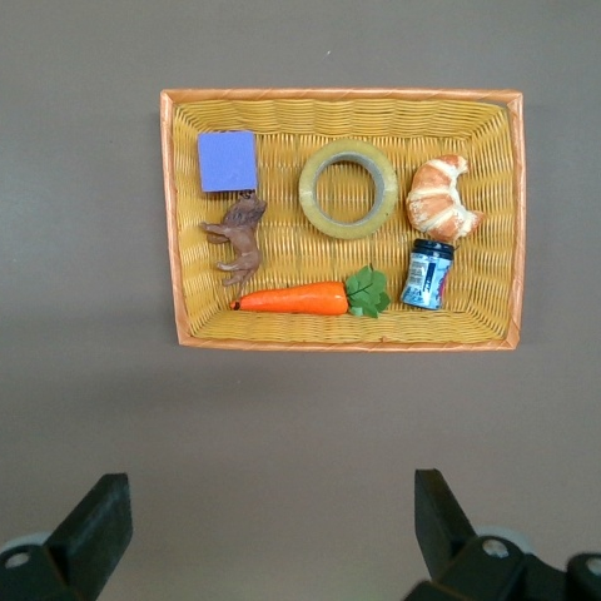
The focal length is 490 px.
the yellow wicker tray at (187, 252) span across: 0.392 m
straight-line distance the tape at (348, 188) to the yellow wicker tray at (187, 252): 0.207 m
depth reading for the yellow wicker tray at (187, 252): 0.552 m
